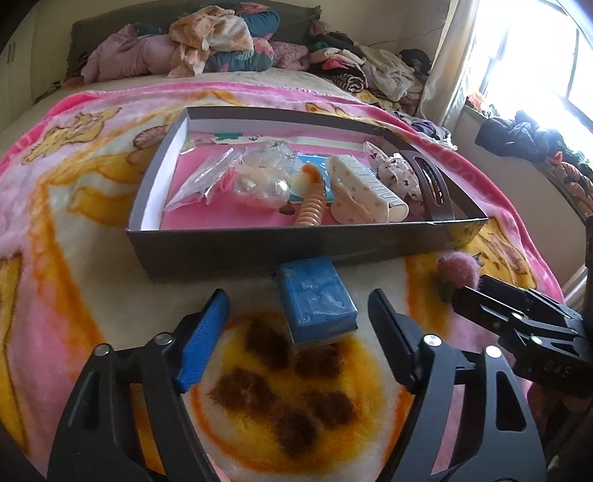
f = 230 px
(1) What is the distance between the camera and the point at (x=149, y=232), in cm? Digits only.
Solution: 9.0
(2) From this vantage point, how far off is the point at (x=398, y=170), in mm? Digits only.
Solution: 188
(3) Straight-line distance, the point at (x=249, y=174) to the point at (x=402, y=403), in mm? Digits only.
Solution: 179
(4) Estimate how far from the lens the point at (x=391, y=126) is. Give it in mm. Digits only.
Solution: 468
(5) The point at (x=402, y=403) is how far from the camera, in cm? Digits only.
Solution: 9.6
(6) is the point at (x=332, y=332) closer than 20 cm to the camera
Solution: Yes.
